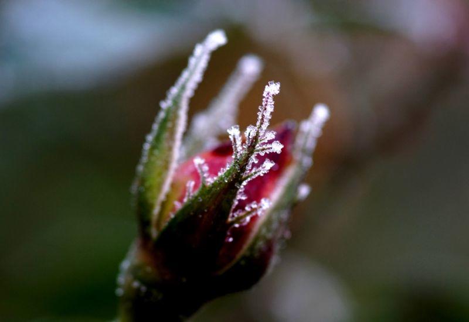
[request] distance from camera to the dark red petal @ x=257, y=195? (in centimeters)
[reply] About 8.5 centimeters
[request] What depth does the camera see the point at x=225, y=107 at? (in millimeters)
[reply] About 97 millimeters
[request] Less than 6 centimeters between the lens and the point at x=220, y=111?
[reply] No
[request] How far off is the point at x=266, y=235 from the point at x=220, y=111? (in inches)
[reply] About 0.7 inches
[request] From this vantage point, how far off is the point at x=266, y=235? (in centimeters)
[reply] About 8.5 centimeters
